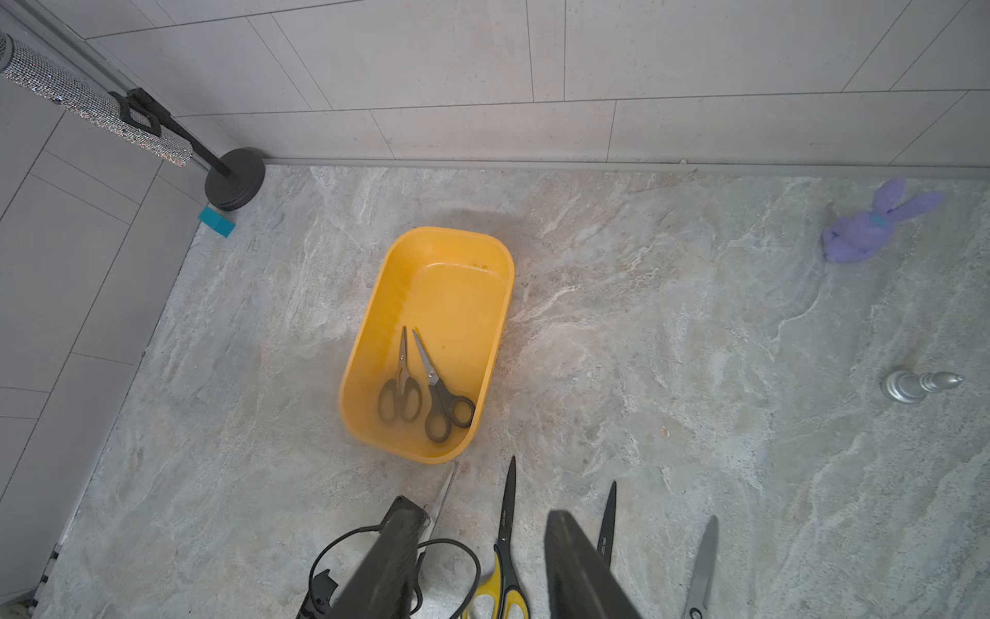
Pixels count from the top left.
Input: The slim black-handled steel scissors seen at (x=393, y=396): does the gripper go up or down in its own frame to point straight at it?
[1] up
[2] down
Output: 2
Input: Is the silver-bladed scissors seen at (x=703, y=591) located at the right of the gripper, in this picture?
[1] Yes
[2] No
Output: 1
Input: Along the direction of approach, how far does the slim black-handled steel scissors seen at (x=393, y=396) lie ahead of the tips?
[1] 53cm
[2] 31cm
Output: 2
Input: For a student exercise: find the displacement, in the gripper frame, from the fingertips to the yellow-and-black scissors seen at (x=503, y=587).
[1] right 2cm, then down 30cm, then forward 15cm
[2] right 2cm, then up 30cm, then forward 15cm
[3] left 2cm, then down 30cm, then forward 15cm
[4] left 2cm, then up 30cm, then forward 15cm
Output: 1
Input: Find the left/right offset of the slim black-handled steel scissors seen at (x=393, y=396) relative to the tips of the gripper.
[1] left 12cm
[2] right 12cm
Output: 1
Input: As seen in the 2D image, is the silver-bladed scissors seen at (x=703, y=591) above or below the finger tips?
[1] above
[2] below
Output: 2
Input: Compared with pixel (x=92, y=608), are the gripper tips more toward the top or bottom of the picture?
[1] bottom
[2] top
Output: 2
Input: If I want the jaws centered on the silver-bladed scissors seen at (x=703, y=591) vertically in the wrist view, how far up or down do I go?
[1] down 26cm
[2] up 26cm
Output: 1
